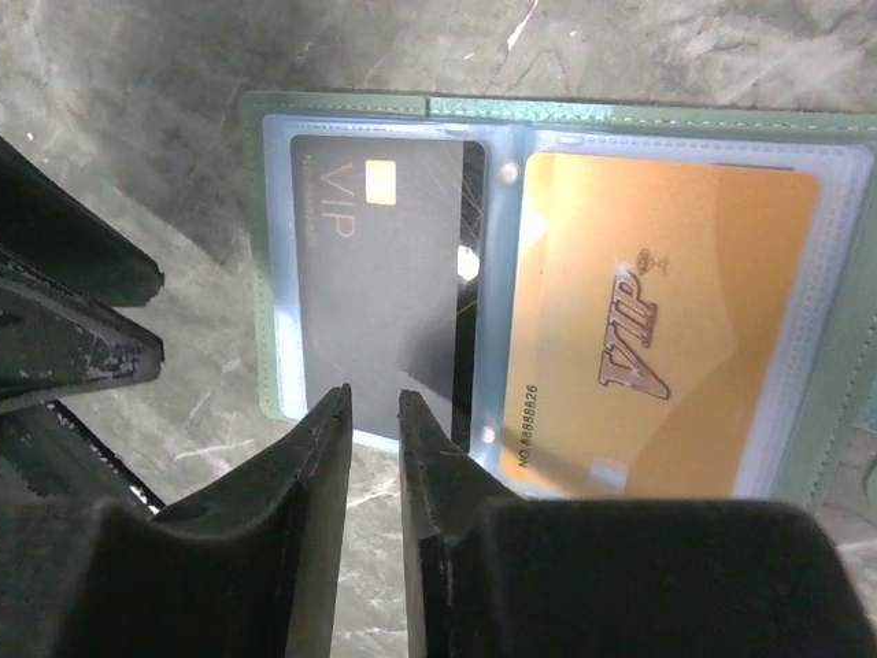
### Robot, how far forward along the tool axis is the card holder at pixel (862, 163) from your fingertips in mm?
14 mm

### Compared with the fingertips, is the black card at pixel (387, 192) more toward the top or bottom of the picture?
top

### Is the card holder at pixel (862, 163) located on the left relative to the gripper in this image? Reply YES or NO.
NO

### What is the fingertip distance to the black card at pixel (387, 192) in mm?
54 mm

